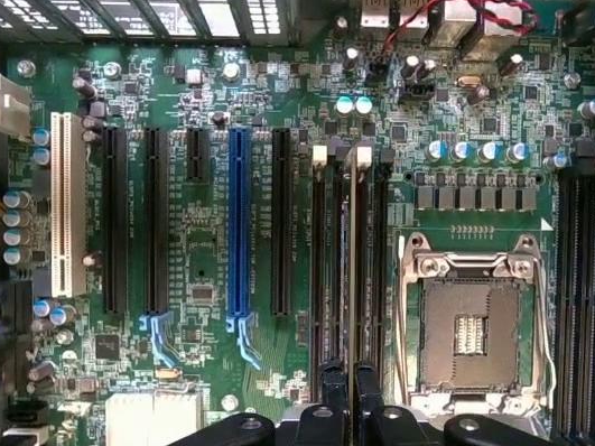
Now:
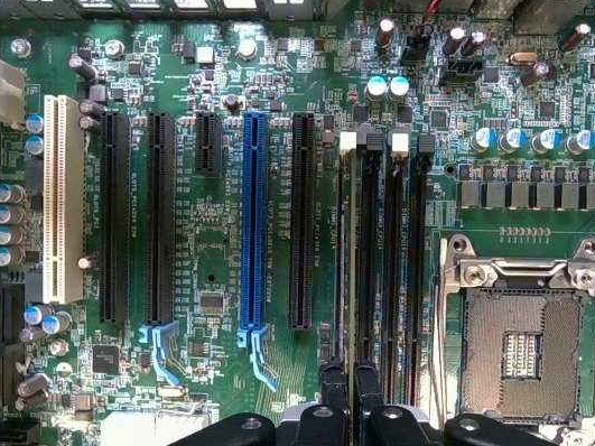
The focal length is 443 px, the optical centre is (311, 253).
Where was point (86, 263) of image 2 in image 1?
[90, 261]
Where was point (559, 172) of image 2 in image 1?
[500, 178]
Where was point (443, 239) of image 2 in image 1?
[401, 236]
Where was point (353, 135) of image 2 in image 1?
[324, 147]
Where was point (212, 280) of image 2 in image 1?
[202, 275]
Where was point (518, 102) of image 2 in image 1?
[465, 118]
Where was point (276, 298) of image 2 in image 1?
[259, 289]
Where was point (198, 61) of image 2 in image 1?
[188, 81]
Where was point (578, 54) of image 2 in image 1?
[515, 78]
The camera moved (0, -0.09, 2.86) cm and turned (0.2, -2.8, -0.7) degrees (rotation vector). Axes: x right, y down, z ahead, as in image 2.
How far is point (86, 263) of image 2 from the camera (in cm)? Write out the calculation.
In image 1: (90, 261)
Lens distortion: small
With the camera's turn undone = (90, 261) rotated by (-0.2, 2.8, 0.7) degrees = (116, 260)
Disparity in x = 116 - 86 = 30 px
Pixels from centre = 116 - 311 = -195 px
Depth = (focal length * move right - pixels from centre * move ahead) / disparity = (443 * 0 - (-195) * 2.86) / 30 = (0 - (-557.7)) / 30 = 557.7 / 30 = 18.6 cm
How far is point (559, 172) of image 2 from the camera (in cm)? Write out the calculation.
In image 1: (500, 178)
Lens distortion: small
With the camera's turn undone = (500, 178) rotated by (-0.2, 2.8, 0.7) degrees = (527, 180)
Disparity in x = 527 - 559 = -32 px
Pixels from centre = 527 - 311 = 216 px
Depth = (focal length * move right - pixels from centre * move ahead) / disparity = (443 * 0 - 216 * 2.86) / (-32) = (0 - 617.76) / (-32) = -617.76 / (-32) = 19.3 cm
